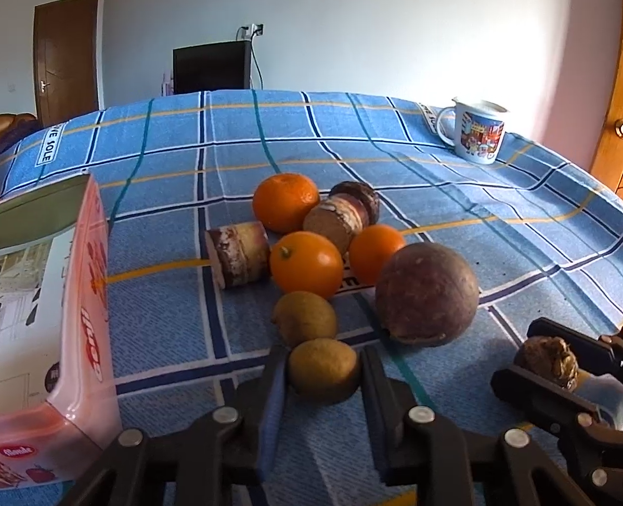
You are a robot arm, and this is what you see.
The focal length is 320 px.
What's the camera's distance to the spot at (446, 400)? Roughly 4.7 in from the viewpoint.
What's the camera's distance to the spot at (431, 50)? Roughly 40.1 in from the viewpoint.
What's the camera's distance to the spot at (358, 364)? Roughly 4.2 in from the viewpoint.
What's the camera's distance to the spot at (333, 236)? Roughly 7.4 in from the viewpoint.
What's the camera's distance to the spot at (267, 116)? Roughly 16.4 in from the viewpoint.
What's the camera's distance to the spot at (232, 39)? Roughly 62.3 in from the viewpoint.
